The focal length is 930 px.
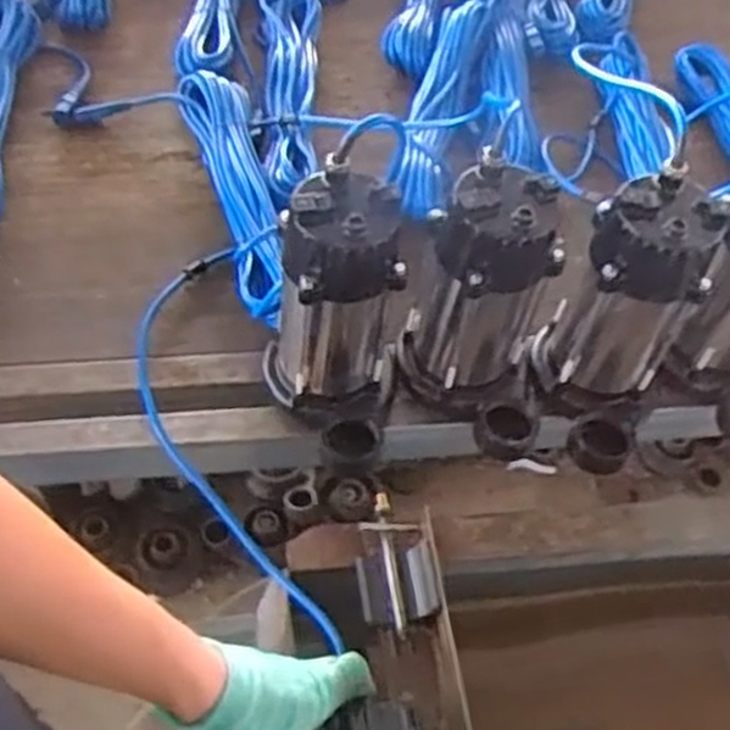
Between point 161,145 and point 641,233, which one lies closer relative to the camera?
point 641,233

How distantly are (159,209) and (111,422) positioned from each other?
10.79 inches

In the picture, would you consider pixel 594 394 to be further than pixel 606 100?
No

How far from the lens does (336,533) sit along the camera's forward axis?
2.601 ft

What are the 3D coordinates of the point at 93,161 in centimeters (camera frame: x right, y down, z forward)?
(-30.0, -22.5, 101.4)

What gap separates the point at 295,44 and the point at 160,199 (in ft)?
0.846

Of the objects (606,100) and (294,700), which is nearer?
(294,700)

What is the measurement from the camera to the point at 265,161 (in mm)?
997

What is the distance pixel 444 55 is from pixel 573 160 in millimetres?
193

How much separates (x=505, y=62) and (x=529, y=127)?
13.2cm

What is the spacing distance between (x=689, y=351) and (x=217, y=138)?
53.0cm

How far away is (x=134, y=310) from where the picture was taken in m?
0.904

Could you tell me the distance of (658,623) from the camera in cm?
99.7

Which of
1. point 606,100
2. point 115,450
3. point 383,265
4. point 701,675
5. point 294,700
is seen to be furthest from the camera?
point 606,100

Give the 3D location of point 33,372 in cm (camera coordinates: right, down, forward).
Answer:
(-30.6, 0.7, 84.7)

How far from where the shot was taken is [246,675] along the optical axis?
56.7 centimetres

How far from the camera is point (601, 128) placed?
3.602ft

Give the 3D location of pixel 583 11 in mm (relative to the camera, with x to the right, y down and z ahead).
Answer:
(273, -445, 1190)

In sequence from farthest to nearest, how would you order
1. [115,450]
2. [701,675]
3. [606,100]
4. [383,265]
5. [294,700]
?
1. [606,100]
2. [701,675]
3. [115,450]
4. [383,265]
5. [294,700]

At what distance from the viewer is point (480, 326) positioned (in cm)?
84.0

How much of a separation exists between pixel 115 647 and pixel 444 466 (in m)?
1.241

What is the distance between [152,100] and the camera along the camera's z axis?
1028 millimetres

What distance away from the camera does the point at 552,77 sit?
1.142m
